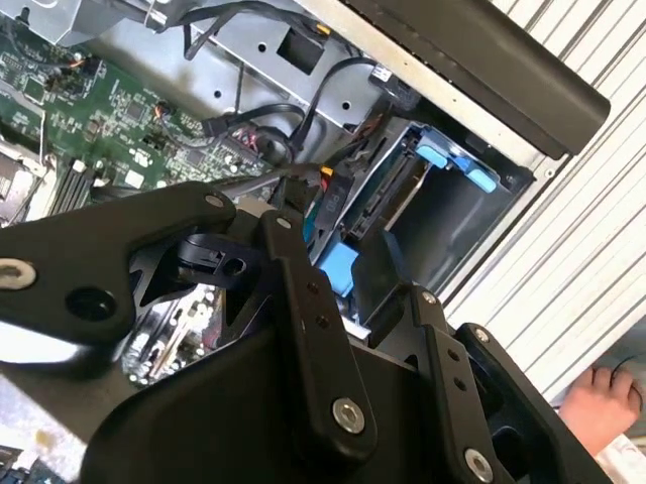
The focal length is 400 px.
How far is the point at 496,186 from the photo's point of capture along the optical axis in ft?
0.675

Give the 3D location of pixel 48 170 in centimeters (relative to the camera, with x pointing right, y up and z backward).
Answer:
(-23.4, 6.0, -33.9)

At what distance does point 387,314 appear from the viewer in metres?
0.124

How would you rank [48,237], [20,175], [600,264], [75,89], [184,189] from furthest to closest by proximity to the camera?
[600,264] > [20,175] > [75,89] > [184,189] > [48,237]

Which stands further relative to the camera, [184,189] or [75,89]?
[75,89]

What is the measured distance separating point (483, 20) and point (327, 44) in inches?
3.76

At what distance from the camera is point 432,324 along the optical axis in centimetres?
10.8

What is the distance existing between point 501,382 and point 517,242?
1.073 feet

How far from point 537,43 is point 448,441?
0.184m

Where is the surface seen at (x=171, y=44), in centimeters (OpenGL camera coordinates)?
(-12.2, 15.9, -32.1)

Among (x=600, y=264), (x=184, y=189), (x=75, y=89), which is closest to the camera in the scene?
(x=184, y=189)

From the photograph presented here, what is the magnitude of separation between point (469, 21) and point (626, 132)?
10.82 inches

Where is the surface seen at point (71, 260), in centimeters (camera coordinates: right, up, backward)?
(-4.2, -0.3, -6.7)

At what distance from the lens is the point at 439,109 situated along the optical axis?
0.669 feet

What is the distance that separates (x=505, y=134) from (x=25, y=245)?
0.191m

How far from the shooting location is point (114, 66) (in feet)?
1.039

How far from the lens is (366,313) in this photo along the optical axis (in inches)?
5.21

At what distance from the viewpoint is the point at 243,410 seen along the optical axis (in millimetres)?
64

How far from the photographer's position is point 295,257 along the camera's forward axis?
9.9 cm

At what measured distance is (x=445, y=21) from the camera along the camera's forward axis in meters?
0.171

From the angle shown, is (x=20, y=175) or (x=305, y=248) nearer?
(x=305, y=248)

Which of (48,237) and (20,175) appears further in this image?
(20,175)

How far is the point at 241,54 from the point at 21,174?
239 mm
